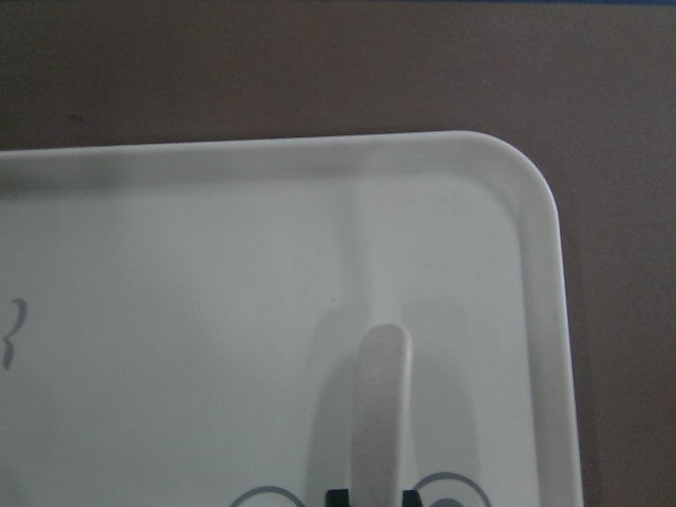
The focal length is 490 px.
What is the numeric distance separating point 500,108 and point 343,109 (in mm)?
59

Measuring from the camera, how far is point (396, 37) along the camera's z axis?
0.185 metres

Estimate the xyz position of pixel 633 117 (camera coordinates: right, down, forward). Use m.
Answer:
(0.112, -0.053, 0.186)

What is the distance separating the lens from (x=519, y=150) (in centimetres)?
18.3

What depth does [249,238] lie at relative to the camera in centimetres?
17.5

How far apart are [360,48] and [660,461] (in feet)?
0.609

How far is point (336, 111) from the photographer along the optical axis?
181 millimetres

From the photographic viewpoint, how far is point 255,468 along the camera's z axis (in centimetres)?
16.7

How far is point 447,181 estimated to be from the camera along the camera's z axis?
0.179 meters

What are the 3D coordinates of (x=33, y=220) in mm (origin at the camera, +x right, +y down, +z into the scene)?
(-107, -13, 172)

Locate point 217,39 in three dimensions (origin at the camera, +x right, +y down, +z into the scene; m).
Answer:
(-0.045, -0.080, 0.182)

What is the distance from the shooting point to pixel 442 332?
174mm

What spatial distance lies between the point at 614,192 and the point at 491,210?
0.048 meters

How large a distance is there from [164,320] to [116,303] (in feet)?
0.057

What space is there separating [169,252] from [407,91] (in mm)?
105

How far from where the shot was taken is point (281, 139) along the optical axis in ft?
0.553

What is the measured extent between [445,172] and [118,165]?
0.114 m

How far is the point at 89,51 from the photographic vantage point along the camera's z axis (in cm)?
17.9
